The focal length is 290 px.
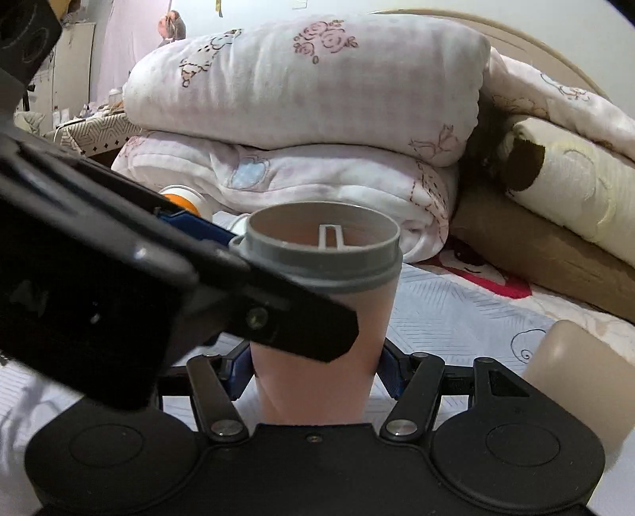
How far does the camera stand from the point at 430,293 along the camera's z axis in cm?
29.1

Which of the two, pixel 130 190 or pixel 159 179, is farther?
pixel 159 179

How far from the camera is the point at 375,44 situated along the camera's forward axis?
0.246 metres

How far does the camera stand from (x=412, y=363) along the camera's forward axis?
0.318ft

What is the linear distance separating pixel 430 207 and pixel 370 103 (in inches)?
5.41

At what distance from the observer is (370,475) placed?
1.76 inches

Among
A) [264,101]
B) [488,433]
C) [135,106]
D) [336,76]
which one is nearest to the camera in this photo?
[488,433]

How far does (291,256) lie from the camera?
0.275 ft

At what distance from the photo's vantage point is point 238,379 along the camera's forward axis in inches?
3.99

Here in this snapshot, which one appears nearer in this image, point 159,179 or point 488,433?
point 488,433

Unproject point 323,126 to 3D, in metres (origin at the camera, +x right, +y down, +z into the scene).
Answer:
(0.013, -0.184, 0.330)

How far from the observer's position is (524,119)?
30.4 cm

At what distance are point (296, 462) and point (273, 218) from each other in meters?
0.092

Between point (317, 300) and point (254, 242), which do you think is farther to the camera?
point (254, 242)

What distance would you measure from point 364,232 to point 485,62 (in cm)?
31.5

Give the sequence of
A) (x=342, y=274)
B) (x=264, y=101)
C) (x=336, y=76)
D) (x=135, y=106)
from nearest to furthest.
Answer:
1. (x=342, y=274)
2. (x=336, y=76)
3. (x=264, y=101)
4. (x=135, y=106)

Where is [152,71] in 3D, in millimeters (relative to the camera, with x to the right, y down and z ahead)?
(-280, -357, 365)

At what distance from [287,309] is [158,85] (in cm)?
50.6

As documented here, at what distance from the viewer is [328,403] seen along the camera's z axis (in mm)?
105

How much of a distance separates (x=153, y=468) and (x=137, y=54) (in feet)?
6.716

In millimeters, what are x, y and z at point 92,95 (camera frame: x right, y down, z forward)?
(-1729, -1426, 1495)

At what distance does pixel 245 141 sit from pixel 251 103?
7.1 centimetres

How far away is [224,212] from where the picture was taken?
1.394ft
